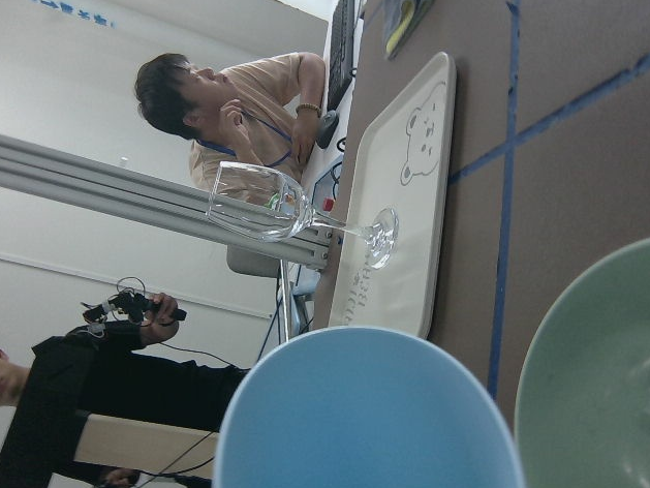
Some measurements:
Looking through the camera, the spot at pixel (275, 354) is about 16.7 cm away.
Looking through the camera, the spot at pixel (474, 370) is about 35.3 cm away.
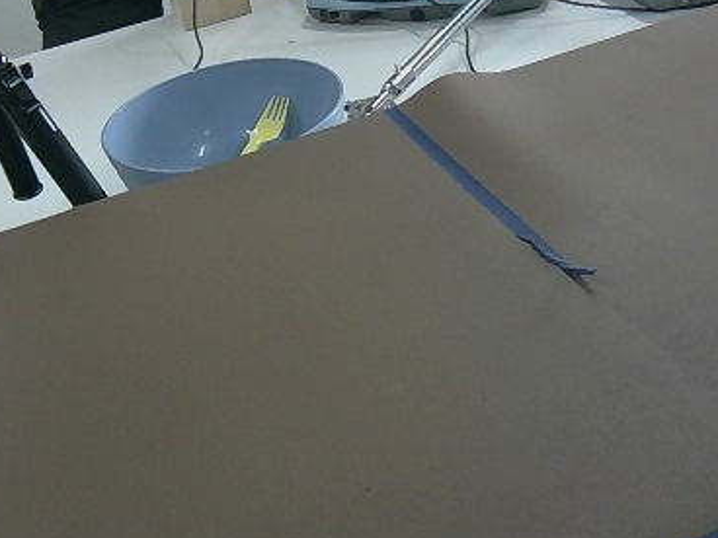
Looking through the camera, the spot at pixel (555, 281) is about 45.9 cm away.
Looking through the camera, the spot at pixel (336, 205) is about 55.0 cm away.
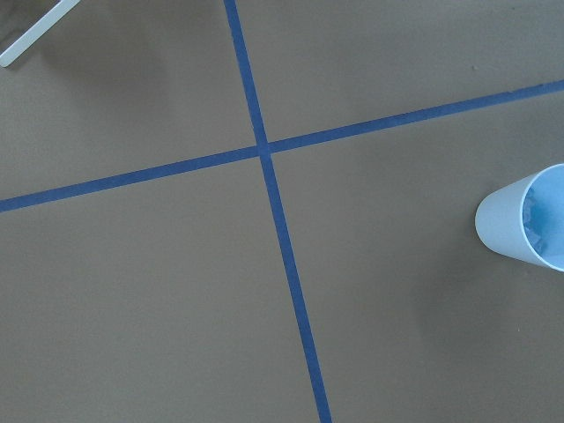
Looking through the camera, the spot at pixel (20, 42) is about 34.8 cm away.
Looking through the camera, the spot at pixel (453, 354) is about 36.0 cm away.
